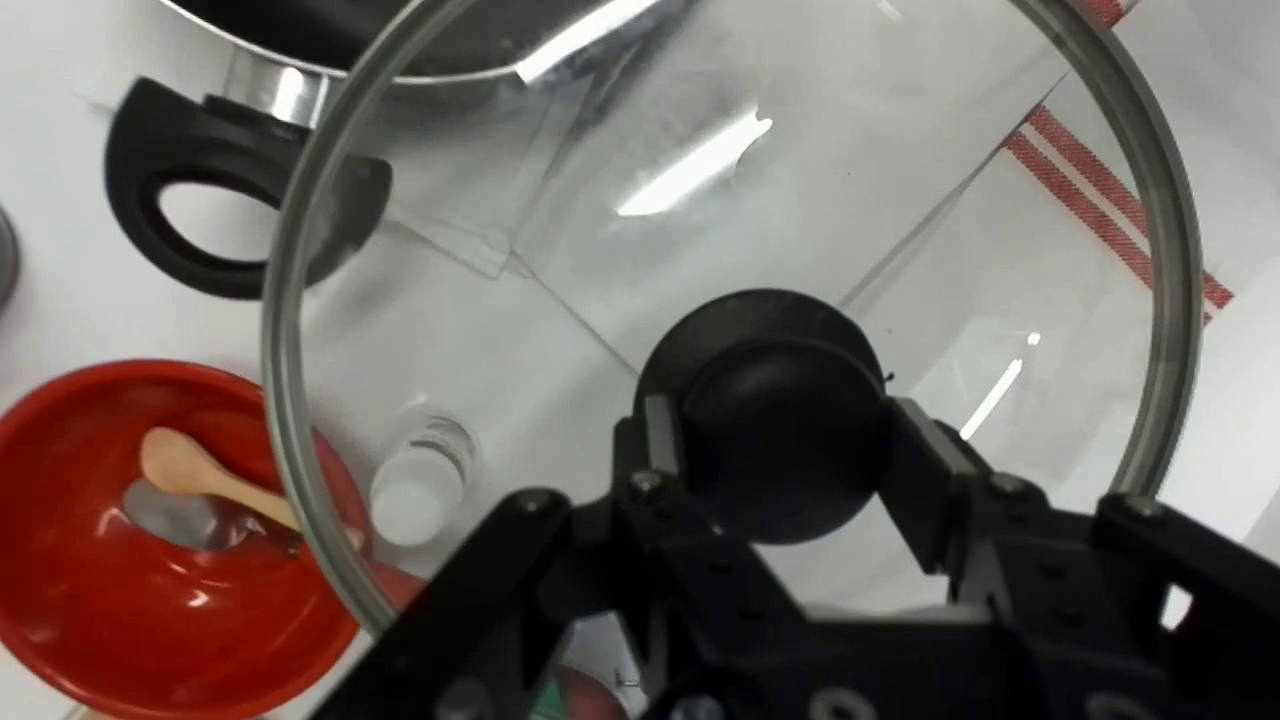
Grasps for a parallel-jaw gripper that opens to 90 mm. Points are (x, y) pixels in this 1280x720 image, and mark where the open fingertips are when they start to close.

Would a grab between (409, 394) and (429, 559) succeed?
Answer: Yes

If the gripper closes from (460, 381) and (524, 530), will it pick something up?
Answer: No

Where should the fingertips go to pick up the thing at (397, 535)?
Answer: [[365, 446], [484, 511]]

